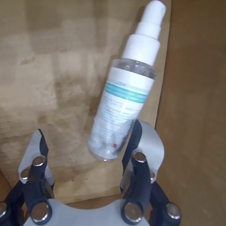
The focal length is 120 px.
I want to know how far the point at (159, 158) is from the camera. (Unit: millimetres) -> 89 millimetres
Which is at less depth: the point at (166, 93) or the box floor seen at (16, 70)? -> the box floor seen at (16, 70)
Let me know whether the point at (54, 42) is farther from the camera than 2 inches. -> yes
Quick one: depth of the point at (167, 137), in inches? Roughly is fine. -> 6 inches
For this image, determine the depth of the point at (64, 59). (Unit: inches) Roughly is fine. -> 4 inches
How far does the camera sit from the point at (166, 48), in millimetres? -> 139 millimetres
